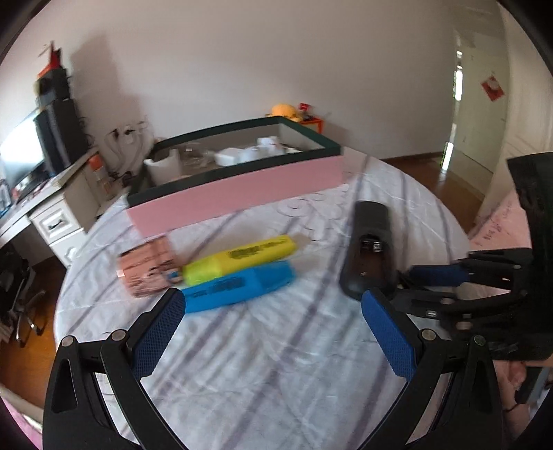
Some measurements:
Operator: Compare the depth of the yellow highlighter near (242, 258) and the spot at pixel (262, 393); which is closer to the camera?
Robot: The spot at pixel (262, 393), it seems.
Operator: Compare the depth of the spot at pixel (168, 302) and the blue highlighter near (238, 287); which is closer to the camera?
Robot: The spot at pixel (168, 302), it seems.
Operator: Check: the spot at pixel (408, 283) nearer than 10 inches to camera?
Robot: yes
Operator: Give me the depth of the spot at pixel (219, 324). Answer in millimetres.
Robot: Depth: 147 millimetres.
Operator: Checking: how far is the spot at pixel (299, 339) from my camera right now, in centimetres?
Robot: About 13.4 centimetres from the camera.
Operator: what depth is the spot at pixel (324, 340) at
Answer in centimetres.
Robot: Estimated at 13.1 centimetres.
